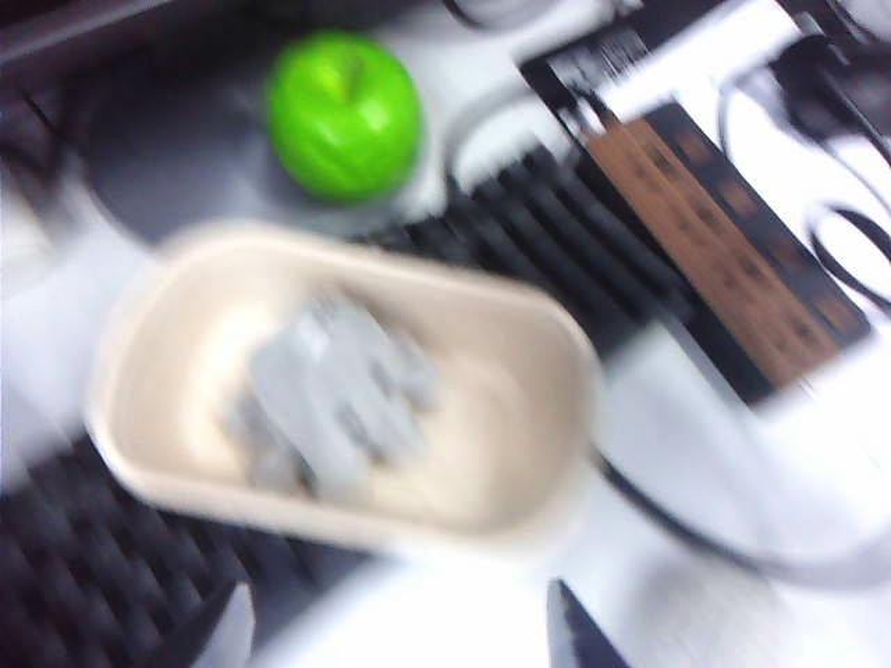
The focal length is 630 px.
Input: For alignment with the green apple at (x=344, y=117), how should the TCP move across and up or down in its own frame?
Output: Left by 4.7 cm; up by 2.3 cm.
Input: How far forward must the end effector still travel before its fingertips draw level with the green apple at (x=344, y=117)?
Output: 25.2 cm.
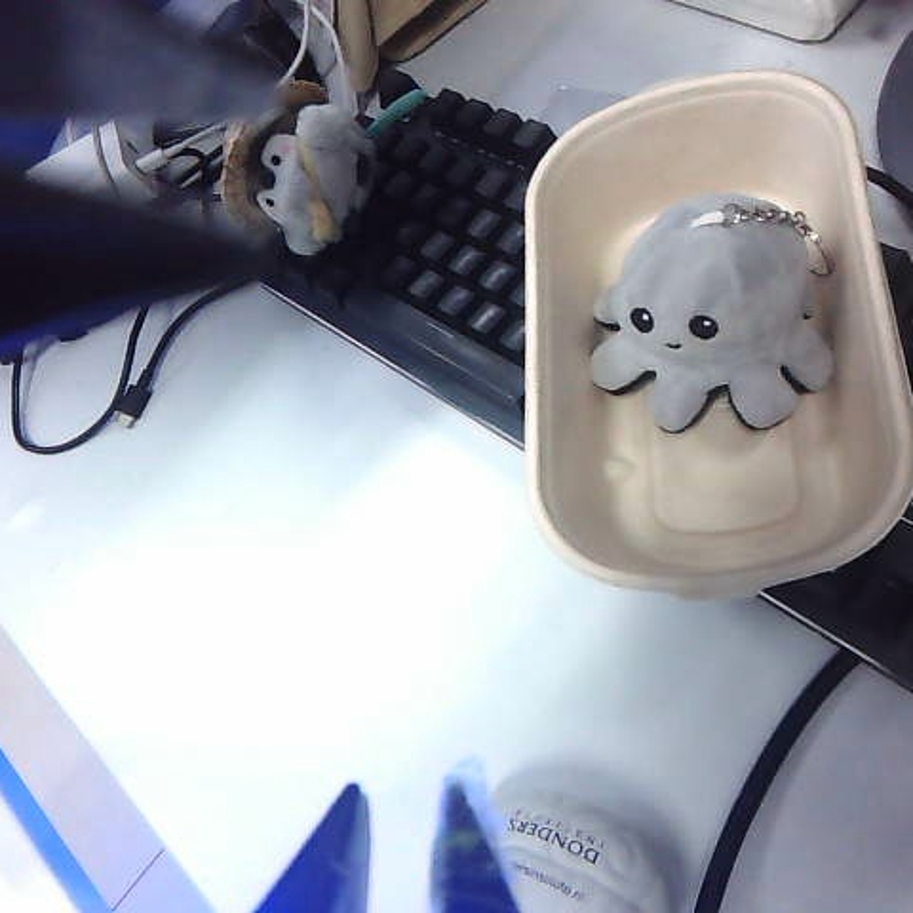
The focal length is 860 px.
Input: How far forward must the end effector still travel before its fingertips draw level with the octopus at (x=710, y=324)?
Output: 19.7 cm.
